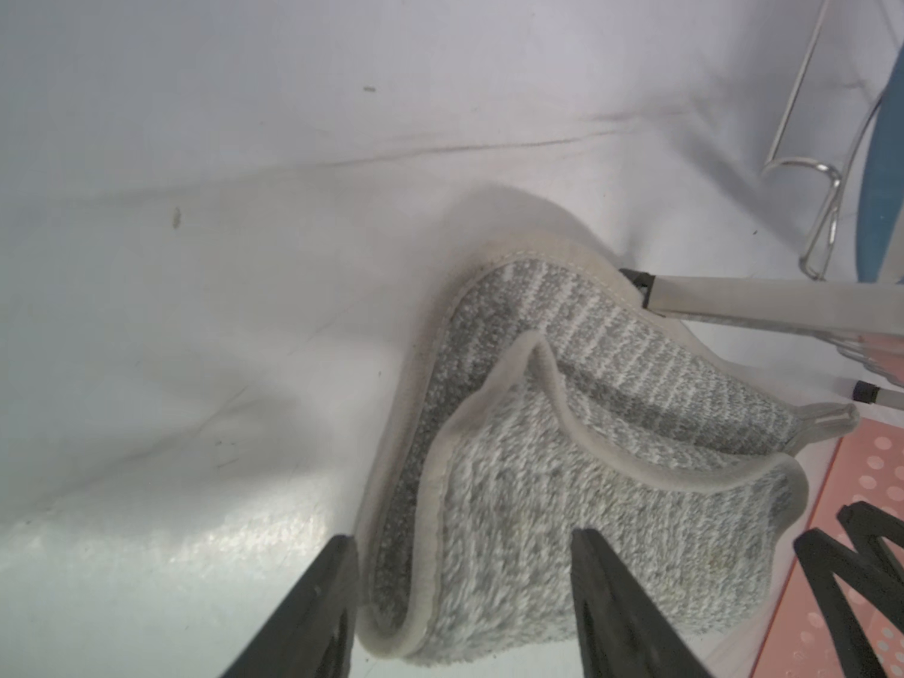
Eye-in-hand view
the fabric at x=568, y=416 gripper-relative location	42 mm to the right, 1 mm up and 41 mm forward
